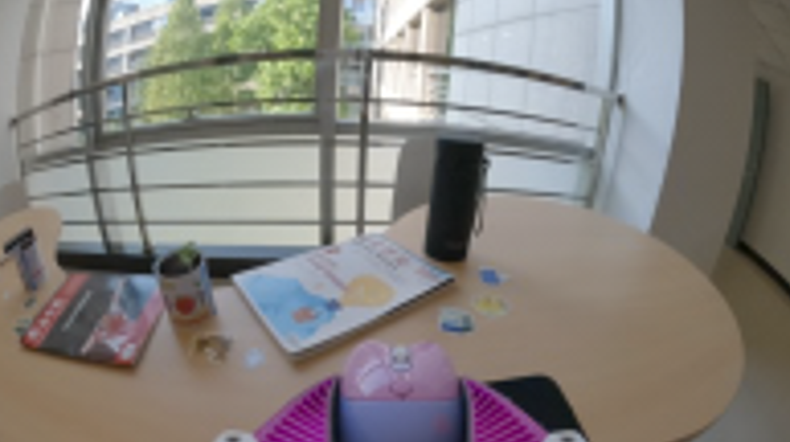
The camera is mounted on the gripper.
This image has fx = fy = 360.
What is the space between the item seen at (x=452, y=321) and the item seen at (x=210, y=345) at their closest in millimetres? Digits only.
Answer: 271
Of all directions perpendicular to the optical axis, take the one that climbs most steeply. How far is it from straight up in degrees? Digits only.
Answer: 24
